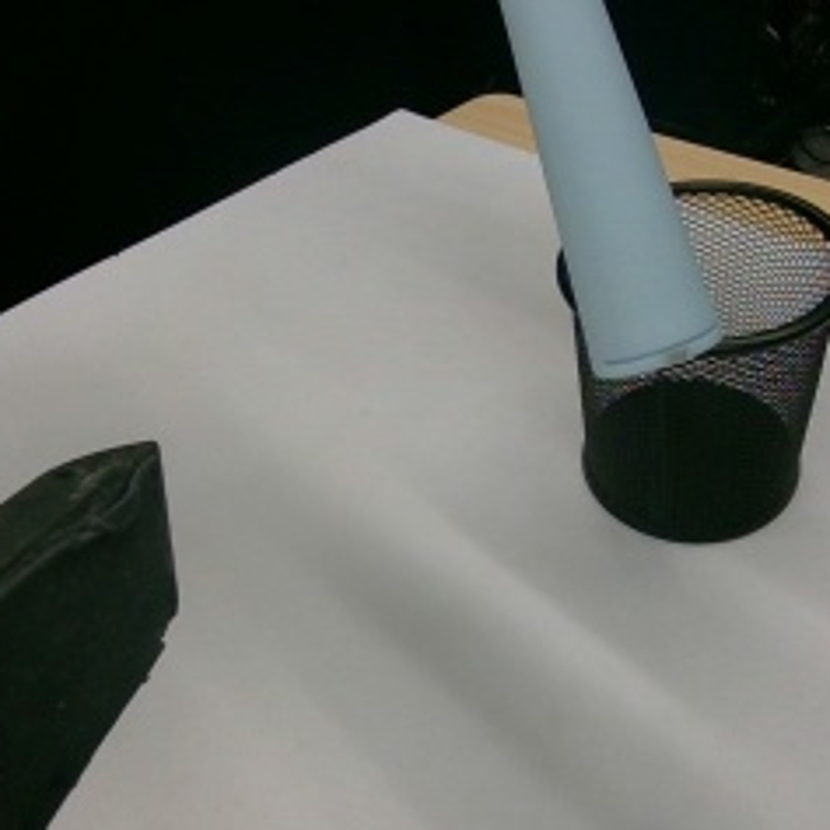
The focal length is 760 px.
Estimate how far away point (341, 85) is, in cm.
78.0
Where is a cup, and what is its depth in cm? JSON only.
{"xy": [698, 429], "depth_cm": 23.7}
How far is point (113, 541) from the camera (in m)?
0.07
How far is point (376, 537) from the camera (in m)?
0.30
